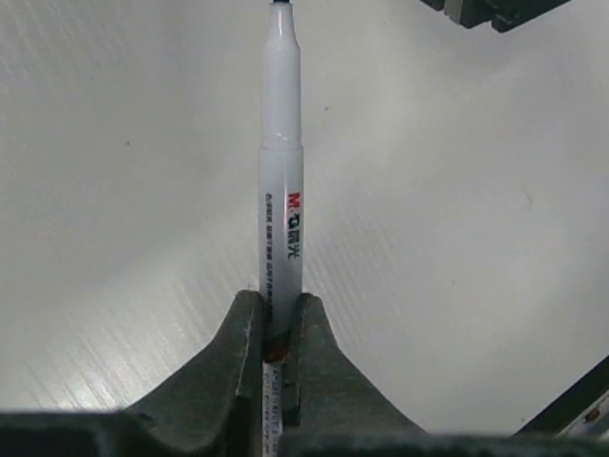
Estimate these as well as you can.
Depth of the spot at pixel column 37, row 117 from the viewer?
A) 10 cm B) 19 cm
B) 19 cm
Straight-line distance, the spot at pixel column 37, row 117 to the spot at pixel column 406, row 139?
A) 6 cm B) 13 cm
B) 13 cm
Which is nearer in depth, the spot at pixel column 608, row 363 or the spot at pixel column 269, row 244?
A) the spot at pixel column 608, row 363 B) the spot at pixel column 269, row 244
B) the spot at pixel column 269, row 244
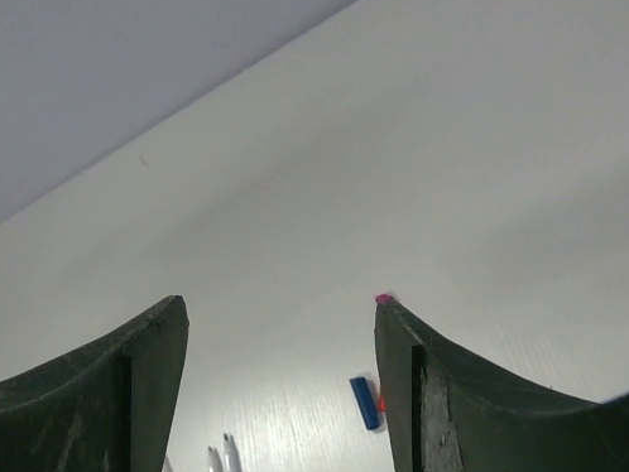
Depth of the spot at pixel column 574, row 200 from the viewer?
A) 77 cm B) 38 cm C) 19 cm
B) 38 cm
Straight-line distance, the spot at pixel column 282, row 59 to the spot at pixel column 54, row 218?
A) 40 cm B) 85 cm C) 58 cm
A) 40 cm
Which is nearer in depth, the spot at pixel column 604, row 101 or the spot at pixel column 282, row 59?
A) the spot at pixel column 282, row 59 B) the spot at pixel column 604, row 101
B) the spot at pixel column 604, row 101
